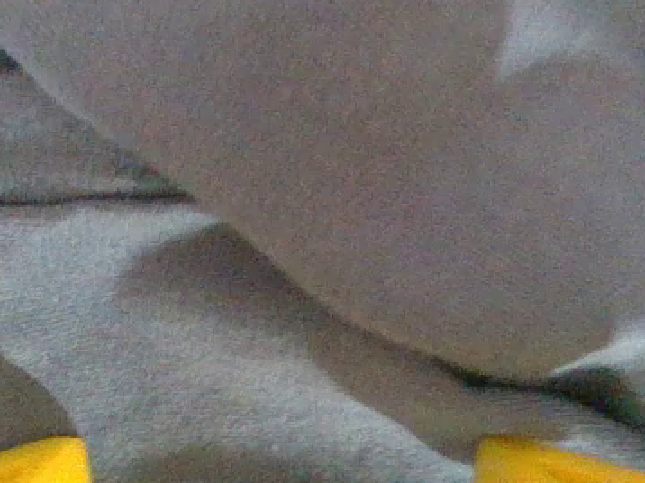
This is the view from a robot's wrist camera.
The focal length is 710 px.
Depth to point x=597, y=110, please.
0.085 m
Depth to point x=168, y=280, please.
0.086 m
Depth to point x=177, y=372, please.
0.087 m
Depth to point x=38, y=202, please.
0.084 m
Depth to point x=13, y=42, please.
0.083 m
